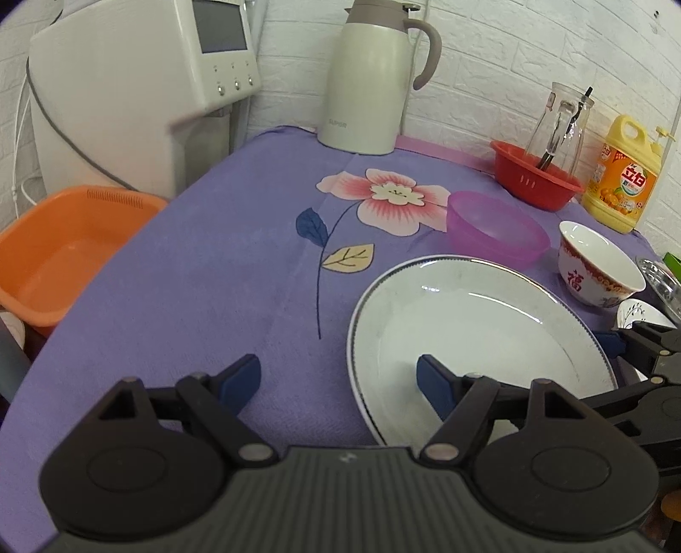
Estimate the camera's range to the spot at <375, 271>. 236 mm
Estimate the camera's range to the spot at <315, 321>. 189 mm
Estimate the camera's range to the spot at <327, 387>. 156 mm
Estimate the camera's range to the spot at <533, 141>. 411 mm
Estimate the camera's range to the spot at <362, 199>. 323 mm
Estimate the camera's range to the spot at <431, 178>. 424 mm
